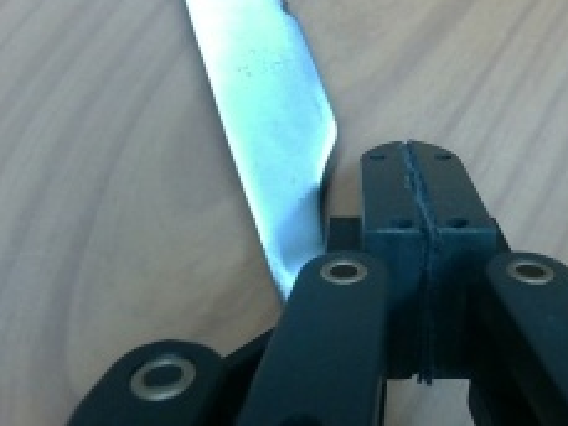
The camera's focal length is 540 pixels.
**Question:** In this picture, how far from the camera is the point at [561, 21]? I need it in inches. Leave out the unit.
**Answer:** 4.7

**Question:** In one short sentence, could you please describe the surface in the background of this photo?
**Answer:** It is a light brownish-grey surface with a wood-grain pattern.

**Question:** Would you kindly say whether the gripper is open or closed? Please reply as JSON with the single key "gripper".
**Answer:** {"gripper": "closed"}

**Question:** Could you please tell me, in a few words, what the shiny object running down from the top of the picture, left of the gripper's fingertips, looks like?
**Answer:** A flat metal blade

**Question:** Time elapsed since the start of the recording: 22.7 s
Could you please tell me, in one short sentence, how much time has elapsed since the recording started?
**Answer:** 22.7 seconds have elapsed since the recording started.

